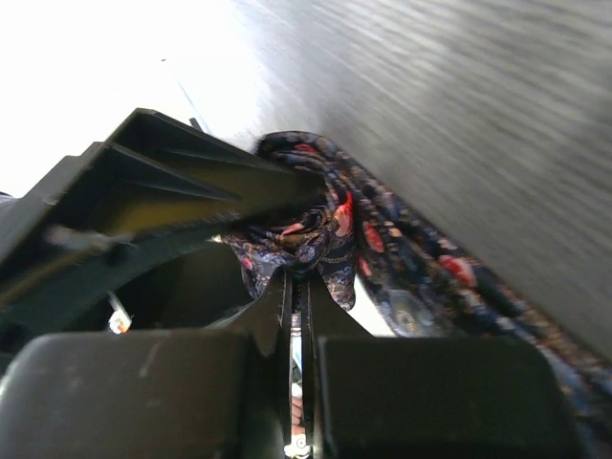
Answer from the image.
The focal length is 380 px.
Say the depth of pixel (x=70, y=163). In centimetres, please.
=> approx. 13.3 cm
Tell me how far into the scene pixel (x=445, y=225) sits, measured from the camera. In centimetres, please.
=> approx. 9.7 cm
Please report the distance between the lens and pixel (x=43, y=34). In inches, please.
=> approx. 24.4 in
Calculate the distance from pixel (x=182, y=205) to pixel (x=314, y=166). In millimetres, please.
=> approx. 51 mm
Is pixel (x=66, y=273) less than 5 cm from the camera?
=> nope
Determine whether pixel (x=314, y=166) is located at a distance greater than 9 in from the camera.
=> nope
